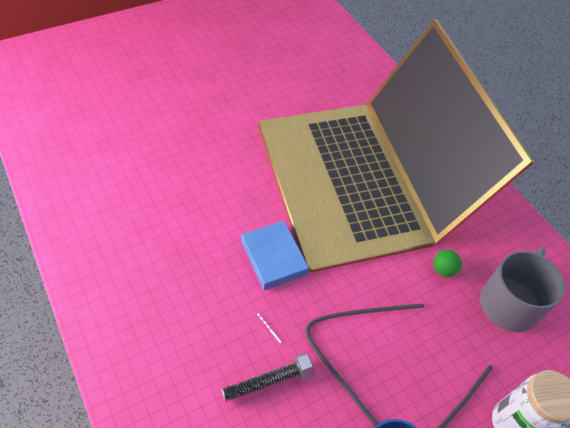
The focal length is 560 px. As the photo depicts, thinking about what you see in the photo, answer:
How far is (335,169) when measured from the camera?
0.966m

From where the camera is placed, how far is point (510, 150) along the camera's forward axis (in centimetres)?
79.4

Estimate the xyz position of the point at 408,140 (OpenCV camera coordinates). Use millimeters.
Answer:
(213, -127, 962)

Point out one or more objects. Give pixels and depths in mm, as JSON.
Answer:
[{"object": "bolt", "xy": [271, 377], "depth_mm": 735}, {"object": "laptop", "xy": [394, 160], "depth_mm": 986}, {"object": "ball", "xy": [447, 263], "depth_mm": 837}, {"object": "mug", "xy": [525, 284], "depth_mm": 861}]

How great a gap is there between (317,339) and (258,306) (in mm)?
98

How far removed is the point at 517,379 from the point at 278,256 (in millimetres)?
379

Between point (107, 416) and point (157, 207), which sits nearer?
point (107, 416)

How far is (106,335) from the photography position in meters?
0.779

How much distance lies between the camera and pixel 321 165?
96.9 centimetres

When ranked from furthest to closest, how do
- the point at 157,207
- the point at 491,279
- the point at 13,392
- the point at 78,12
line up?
the point at 13,392, the point at 78,12, the point at 157,207, the point at 491,279

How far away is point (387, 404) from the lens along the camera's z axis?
74.8 centimetres

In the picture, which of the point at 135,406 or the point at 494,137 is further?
the point at 494,137

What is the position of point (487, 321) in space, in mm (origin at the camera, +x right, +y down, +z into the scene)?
(300, 159, 828)

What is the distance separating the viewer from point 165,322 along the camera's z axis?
796 mm

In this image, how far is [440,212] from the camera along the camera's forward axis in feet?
2.912

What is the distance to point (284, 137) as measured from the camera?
100.2 centimetres

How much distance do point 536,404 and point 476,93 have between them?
1.496ft

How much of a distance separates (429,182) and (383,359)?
301 mm
